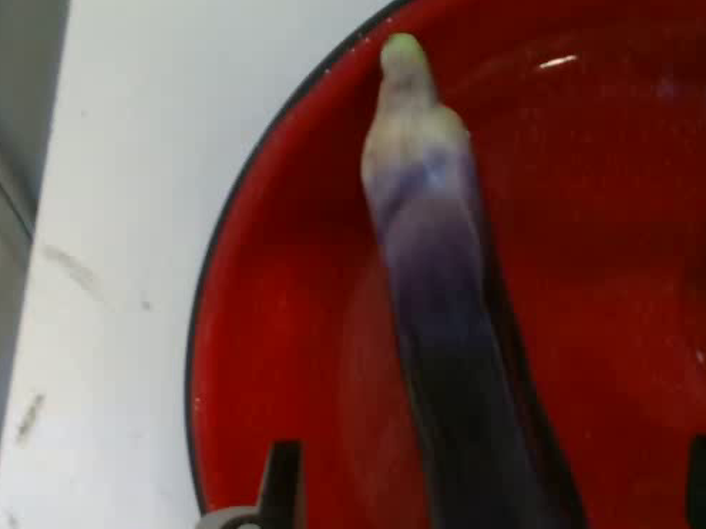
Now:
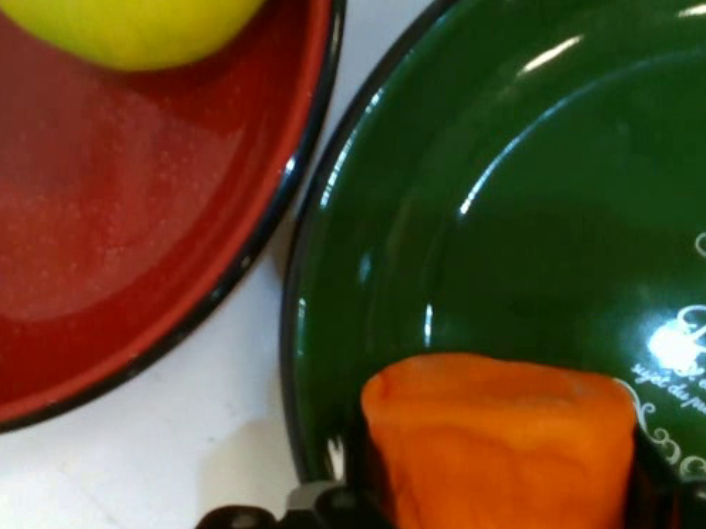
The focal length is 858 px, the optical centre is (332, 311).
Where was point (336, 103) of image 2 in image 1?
out of view
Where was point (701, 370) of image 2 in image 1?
out of view
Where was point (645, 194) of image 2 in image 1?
out of view
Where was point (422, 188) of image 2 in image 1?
out of view
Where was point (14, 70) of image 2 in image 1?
[700, 425]
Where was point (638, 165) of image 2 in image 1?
out of view
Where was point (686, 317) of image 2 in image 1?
out of view
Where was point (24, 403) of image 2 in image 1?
out of view
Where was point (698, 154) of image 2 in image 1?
out of view
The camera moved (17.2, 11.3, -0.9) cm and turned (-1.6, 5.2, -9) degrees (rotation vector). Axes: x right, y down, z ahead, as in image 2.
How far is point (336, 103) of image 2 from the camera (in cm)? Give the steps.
Match in image 1: out of view, so can't triangulate
Depth by eye ≈ 24.6 cm
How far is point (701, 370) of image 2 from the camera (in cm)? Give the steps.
Match in image 1: out of view, so can't triangulate
Depth by eye ≈ 22.7 cm
